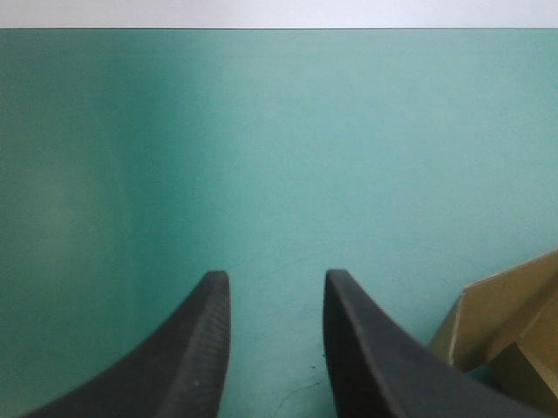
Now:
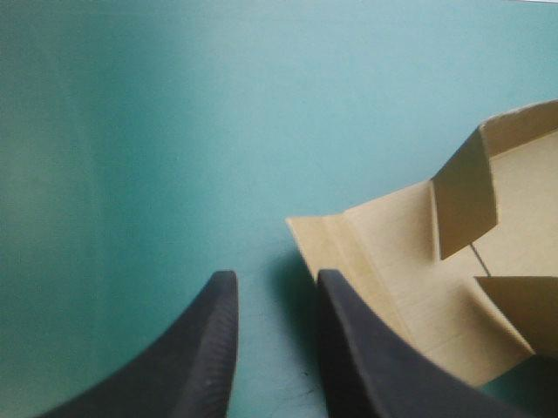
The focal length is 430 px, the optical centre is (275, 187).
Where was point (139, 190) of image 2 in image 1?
[164, 207]
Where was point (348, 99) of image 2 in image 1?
[349, 123]
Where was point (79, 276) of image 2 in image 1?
[112, 283]
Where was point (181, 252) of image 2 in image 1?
[201, 261]
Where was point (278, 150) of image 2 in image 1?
[286, 169]
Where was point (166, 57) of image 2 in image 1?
[186, 92]
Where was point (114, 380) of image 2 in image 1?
on the gripper
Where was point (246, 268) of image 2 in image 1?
[258, 273]
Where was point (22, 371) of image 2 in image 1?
[62, 366]
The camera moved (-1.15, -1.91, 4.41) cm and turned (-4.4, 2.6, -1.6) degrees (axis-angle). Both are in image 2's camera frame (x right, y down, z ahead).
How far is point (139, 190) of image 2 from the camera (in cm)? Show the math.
Match in image 1: (164, 207)
Lens distortion: small
Corrected for the turn = (164, 207) rotated by (4.4, -2.6, 1.6) degrees = (143, 171)
Shift in y = 171 − 190 = -19 px
Pixels from centre = 171 − 187 = -16 px
Depth = (focal length × move down − pixels from centre × move ahead) ÷ shift = (430 × (-1.91) − (-16) × 4.41) ÷ (-19) = (-821.3 − (-70.56)) ÷ (-19) = -750.74 ÷ (-19) = 39.5 cm
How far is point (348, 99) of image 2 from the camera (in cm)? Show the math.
Match in image 1: (349, 123)
Lens distortion: small
Corrected for the turn = (349, 123) rotated by (4.4, -2.6, 1.6) degrees = (332, 91)
Shift in x = 332 − 348 = -16 px
Pixels from centre = 332 − 275 = 57 px
Depth = (focal length × move right − pixels from centre × move ahead) ÷ shift = (430 × (-1.15) − 57 × 4.41) ÷ (-16) = (-494.5 − 251.37) ÷ (-16) = -745.87 ÷ (-16) = 46.6 cm
